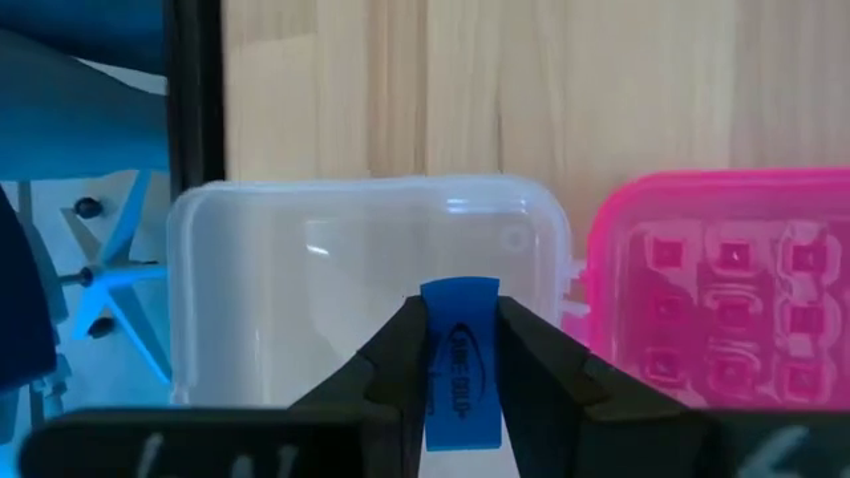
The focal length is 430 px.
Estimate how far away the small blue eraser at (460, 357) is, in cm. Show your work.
Real size ≈ 3.9 cm
Edges: (459, 277), (463, 449)
Size in the image = √((463 − 459)² + (449 − 277)²) = 172 px
Depth = focal length × real size ÷ size in the image = 430 × 3.9 ÷ 172 = 9.8 cm
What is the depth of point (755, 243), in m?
0.119
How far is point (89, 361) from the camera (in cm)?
146.2
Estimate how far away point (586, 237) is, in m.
0.139
